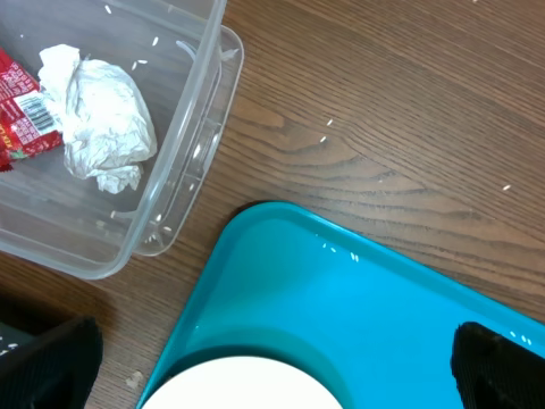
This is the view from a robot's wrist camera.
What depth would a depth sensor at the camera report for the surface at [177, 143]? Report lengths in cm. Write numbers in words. Twenty-nine centimetres
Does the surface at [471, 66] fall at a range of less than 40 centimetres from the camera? Yes
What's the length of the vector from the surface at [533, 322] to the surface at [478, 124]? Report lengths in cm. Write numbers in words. Seventeen centimetres
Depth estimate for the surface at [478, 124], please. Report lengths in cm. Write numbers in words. Thirty-one centimetres
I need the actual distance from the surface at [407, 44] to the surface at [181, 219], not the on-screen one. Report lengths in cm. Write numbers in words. Twenty-four centimetres
